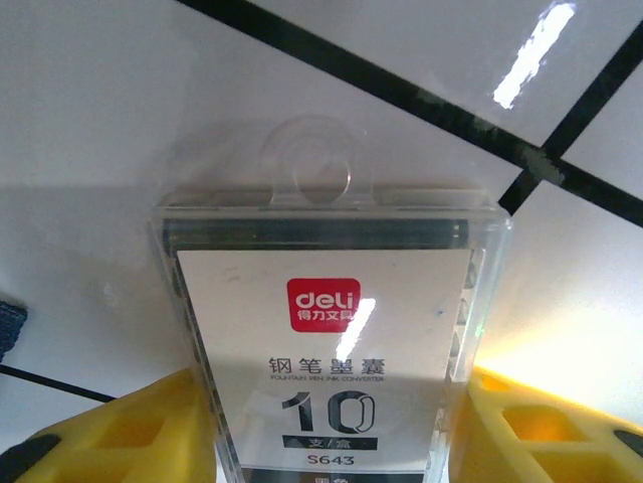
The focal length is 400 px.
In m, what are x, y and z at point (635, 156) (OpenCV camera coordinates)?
(0.049, -0.014, 0.061)

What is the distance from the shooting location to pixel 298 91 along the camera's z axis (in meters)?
0.058

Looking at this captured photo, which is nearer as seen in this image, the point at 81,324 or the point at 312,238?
the point at 312,238

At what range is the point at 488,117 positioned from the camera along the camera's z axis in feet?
0.192

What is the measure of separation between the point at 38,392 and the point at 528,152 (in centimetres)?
12.7

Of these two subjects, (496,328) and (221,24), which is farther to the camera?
(496,328)

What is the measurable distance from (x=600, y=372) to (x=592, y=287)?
2.7 cm

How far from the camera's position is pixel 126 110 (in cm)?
6.1

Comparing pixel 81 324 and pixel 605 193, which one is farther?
pixel 81 324

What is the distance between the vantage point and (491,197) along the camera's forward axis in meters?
0.066

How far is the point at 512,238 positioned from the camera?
0.229 ft

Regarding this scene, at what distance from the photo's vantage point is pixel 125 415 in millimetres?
72

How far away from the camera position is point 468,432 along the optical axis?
0.079 m

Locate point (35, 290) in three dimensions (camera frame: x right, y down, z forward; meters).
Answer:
(-0.060, 0.009, 0.083)

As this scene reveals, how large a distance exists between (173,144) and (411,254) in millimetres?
41

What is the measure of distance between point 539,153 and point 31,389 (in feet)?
0.422

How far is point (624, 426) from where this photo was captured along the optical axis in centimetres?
6.4
